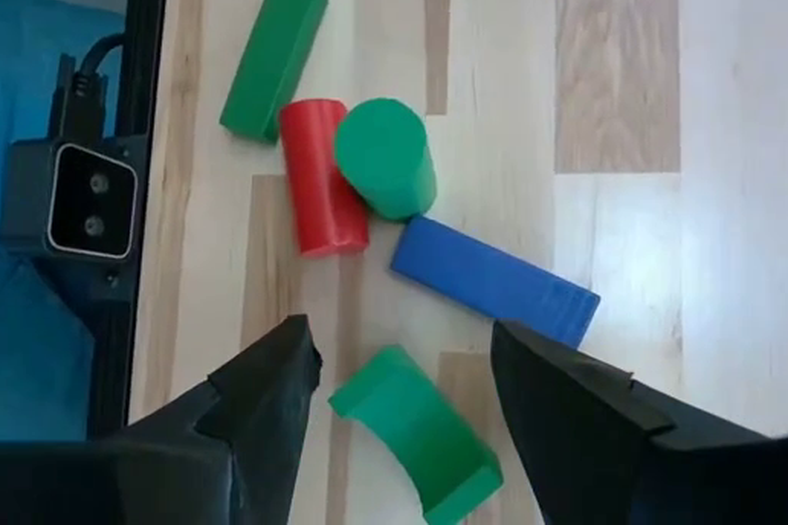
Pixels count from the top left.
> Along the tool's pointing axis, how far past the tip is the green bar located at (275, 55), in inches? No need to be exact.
5
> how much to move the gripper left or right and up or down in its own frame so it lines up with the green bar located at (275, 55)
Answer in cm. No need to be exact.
5 left and 6 up
